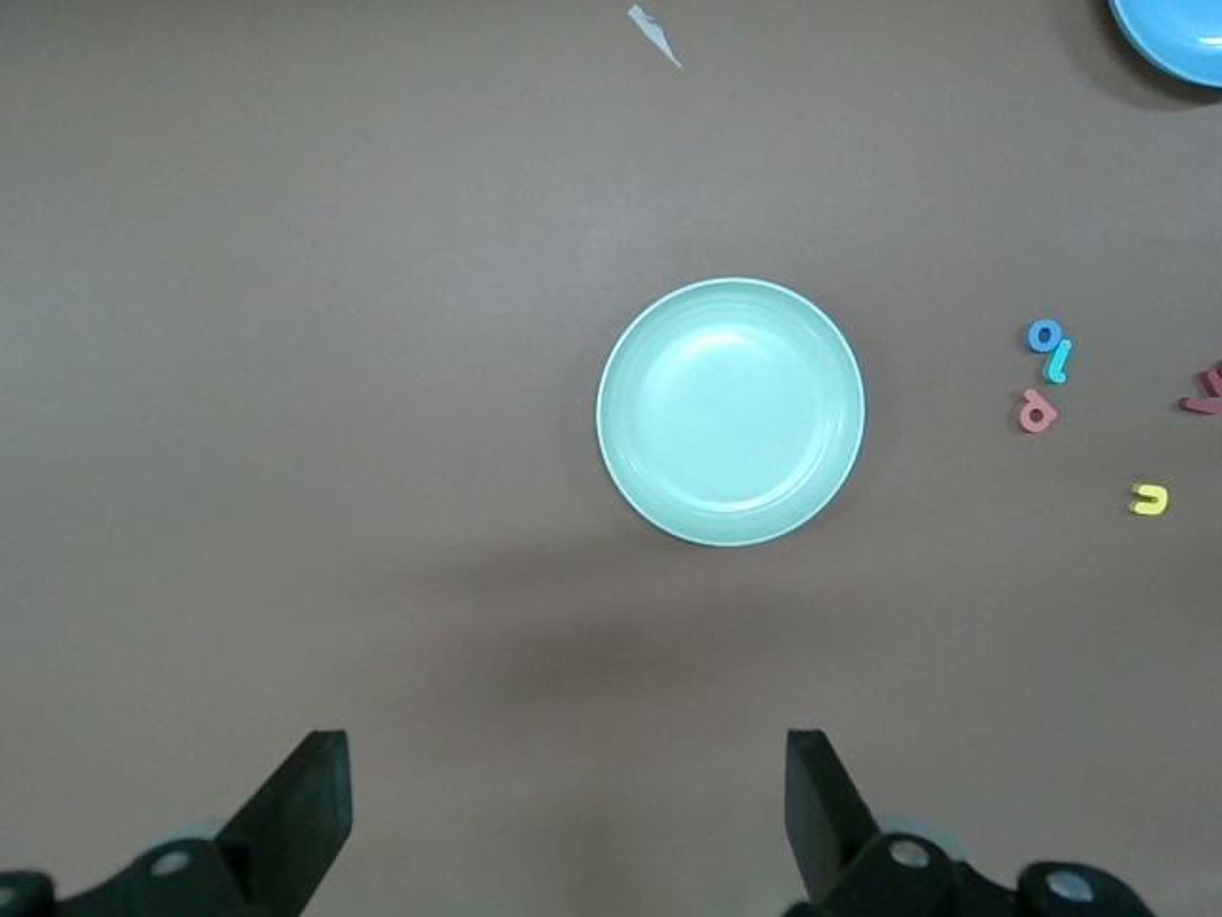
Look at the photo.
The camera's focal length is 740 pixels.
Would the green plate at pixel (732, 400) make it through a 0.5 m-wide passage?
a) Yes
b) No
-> a)
